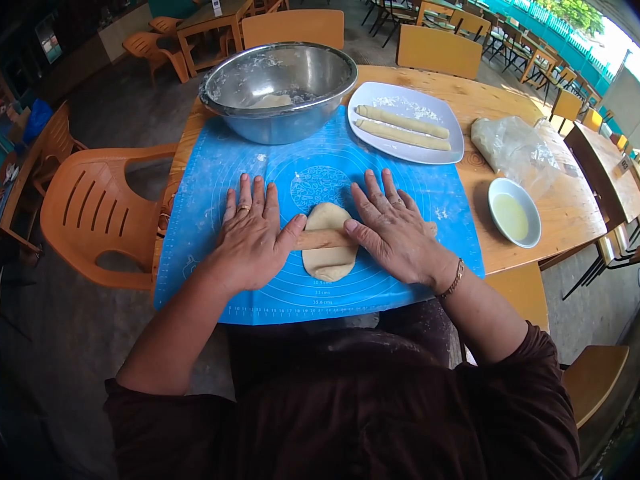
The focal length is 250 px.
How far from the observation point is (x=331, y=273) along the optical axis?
29.8cm

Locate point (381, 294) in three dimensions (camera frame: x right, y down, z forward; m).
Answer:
(0.080, 0.071, 0.309)

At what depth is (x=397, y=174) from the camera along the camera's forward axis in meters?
0.38

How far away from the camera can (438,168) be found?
0.39m

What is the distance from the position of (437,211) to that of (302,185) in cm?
21.6

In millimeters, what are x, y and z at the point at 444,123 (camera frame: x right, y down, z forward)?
(260, -243, 426)

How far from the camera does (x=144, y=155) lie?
0.70 meters

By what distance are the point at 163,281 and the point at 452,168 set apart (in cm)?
51.4

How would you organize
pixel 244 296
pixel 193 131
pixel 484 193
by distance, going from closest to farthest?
1. pixel 244 296
2. pixel 484 193
3. pixel 193 131

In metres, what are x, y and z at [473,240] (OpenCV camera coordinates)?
(0.244, 0.002, 0.338)

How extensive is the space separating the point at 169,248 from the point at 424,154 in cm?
44.9

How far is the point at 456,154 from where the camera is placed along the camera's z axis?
0.39 meters

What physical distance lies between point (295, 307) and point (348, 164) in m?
0.24

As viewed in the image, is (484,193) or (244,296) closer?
(244,296)

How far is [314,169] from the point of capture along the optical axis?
1.252 feet

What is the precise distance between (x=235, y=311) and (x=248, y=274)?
8.3cm

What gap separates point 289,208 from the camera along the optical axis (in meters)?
0.35

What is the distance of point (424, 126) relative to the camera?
15.86 inches

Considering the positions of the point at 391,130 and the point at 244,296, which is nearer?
the point at 244,296

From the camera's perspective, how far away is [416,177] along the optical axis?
37.9 centimetres

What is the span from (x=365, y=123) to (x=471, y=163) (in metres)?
0.22

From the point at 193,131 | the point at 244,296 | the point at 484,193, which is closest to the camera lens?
the point at 244,296

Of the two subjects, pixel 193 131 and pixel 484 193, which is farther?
pixel 193 131
